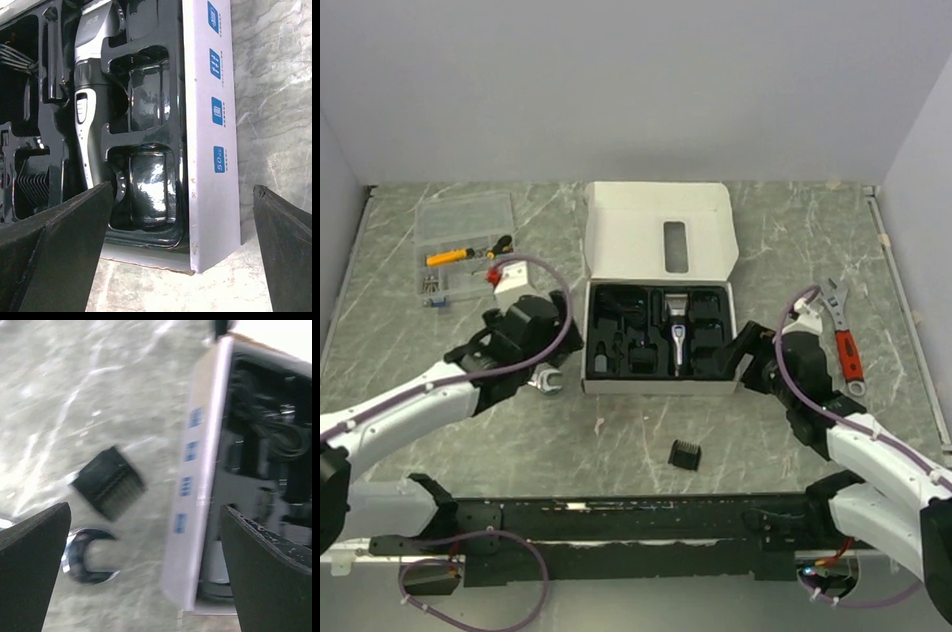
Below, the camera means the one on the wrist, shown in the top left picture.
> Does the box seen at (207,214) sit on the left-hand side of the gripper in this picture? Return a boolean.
False
